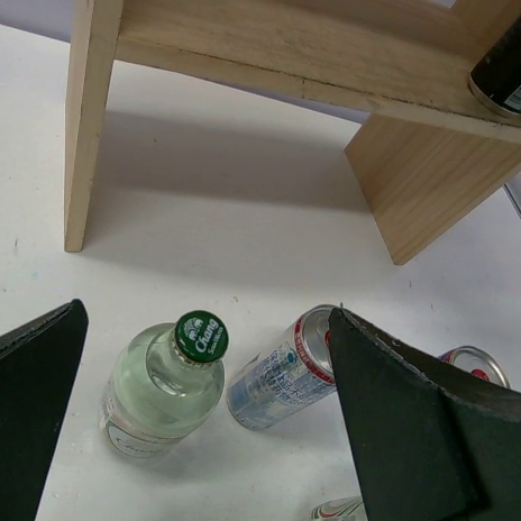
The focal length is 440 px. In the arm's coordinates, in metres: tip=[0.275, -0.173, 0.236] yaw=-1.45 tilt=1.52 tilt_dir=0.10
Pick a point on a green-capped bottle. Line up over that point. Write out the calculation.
Green-capped bottle: pixel (166, 383)
Going straight down, the gripper lands at: (128, 420)
Gap right in the image ≈ 0.012 m
Gap up in the image ≈ 0.011 m
Image right, in the arm's axes = (cos(yaw), sin(yaw)) = (cos(-1.45), sin(-1.45)) = (0.121, -0.993)
Image up, in the arm's axes = (-sin(yaw), cos(yaw)) = (0.993, 0.121)
Move = gap right · image right + gap up · image up = 0.012 · (0.121, -0.993) + 0.011 · (0.993, 0.121) = (0.012, -0.011) m
Target = tip + move = (0.275, -0.173) + (0.012, -0.011) = (0.287, -0.184) m
Length of the move = √(0.012² + (-0.011)²) = 0.016 m
Already lined up (within 0.02 m)? 0.016 < 0.02, so yes
